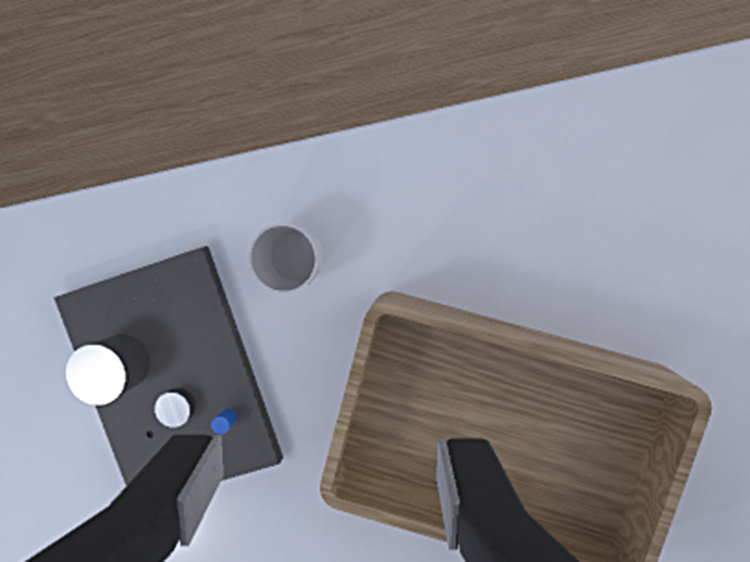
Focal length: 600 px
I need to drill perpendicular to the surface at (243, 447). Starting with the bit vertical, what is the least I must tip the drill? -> about 0 deg
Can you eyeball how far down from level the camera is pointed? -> about 82 deg
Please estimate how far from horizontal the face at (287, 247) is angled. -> about 1 deg
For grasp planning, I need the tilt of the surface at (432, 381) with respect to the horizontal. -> about 0 deg
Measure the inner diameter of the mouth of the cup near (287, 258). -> about 5 cm
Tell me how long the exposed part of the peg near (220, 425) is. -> about 2 cm
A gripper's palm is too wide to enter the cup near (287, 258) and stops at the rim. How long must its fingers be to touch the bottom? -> about 4 cm
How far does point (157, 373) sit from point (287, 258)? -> about 14 cm
